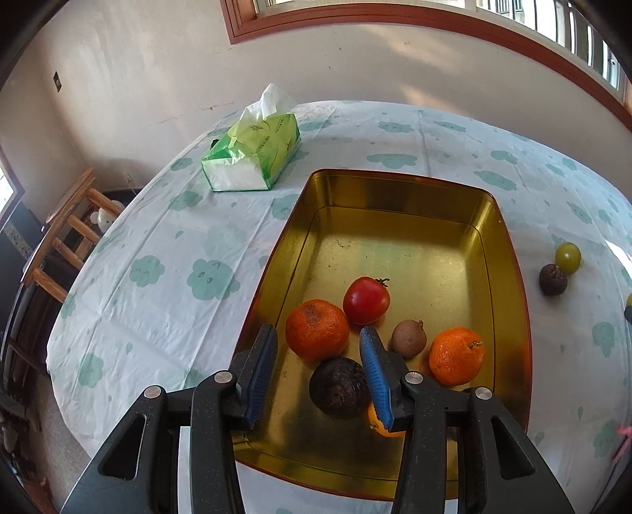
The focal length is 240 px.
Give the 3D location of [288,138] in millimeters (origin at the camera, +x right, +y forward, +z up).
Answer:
(-39, 296, 177)

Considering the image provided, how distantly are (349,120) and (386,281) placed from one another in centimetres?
35.1

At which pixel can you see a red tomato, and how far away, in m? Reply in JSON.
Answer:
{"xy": [365, 301], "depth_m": 0.161}

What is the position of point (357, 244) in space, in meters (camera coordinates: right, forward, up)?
(0.037, 0.220, 0.021)

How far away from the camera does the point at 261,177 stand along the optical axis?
0.274 meters

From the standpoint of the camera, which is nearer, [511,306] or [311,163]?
[511,306]

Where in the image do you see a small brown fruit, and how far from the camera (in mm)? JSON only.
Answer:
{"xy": [409, 339], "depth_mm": 146}

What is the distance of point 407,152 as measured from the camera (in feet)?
1.008

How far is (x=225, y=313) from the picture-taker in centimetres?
19.8

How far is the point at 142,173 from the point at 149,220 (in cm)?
145.3

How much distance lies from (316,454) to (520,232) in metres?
0.298

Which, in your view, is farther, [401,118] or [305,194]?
[401,118]

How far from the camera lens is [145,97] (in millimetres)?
752

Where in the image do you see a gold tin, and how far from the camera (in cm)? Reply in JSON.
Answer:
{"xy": [395, 189], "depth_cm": 21.1}

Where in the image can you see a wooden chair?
(68,253)

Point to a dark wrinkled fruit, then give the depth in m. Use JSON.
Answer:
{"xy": [339, 387], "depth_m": 0.129}

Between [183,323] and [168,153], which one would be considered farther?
[168,153]

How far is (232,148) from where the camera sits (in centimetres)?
25.9

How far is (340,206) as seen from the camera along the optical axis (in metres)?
0.246

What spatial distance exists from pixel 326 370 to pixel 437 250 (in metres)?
0.149

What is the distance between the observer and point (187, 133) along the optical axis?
90.7cm

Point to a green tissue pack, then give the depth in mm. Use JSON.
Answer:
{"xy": [252, 158], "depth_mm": 256}

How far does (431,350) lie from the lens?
142 millimetres
